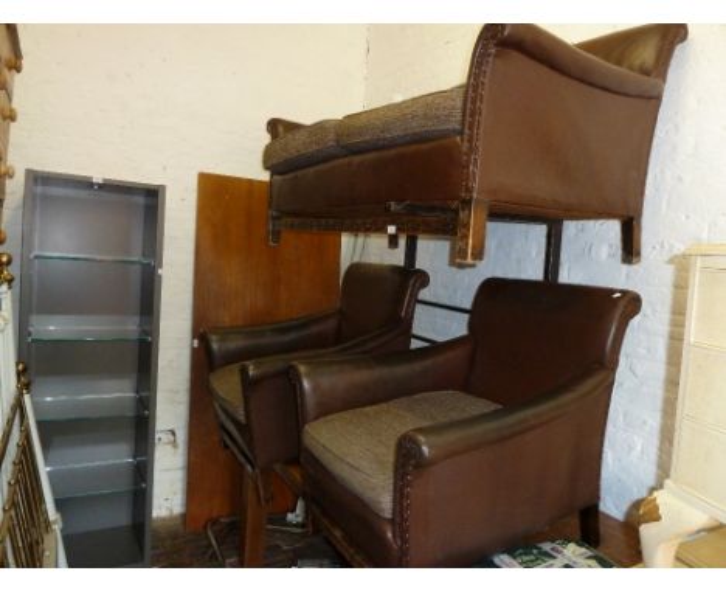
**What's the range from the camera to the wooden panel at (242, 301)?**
approximately 3.42 m

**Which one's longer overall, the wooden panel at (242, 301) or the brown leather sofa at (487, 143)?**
the wooden panel

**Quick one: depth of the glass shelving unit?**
approximately 3.16 m

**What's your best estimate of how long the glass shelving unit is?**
approximately 1.73 m

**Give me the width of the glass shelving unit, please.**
approximately 0.59 m

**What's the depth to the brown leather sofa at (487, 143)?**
approximately 1.86 m

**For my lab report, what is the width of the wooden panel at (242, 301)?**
approximately 0.64 m

